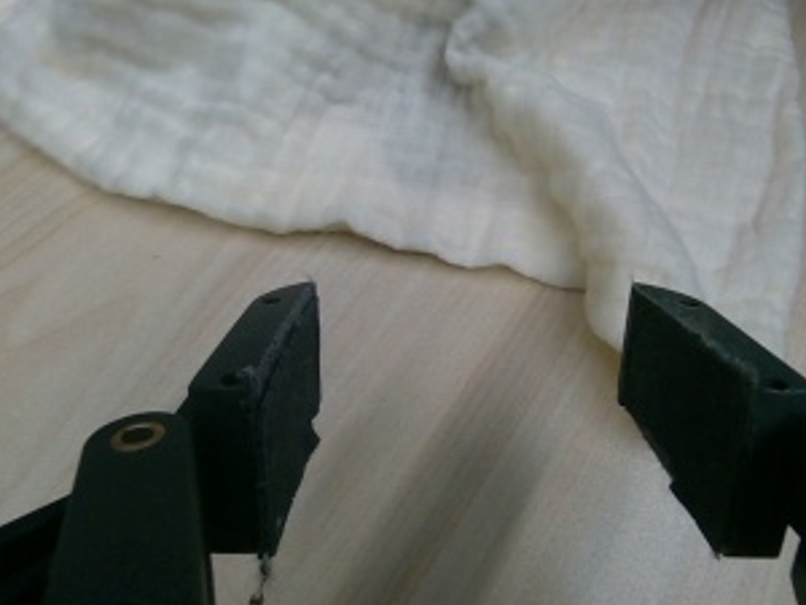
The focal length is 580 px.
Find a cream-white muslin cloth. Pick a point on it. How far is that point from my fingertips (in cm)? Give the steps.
Where the fingertips would meet: at (474, 324), depth ≈ 11.2 cm
Cream-white muslin cloth: at (527, 119), depth ≈ 16.6 cm
Forward = object depth − fingertip depth = 16.6 − 11.2 = 5.4 cm
Right of the fingertips ≈ 2.0 cm
Down from the fingertips ≈ -5.5 cm
Straight-line distance = √(forward² + right² + down²) = √(5.4² + 2.0² + (-5.5)²) = 8.0 cm
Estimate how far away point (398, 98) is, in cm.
17.2
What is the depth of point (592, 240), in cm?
14.3
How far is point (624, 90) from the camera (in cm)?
18.2
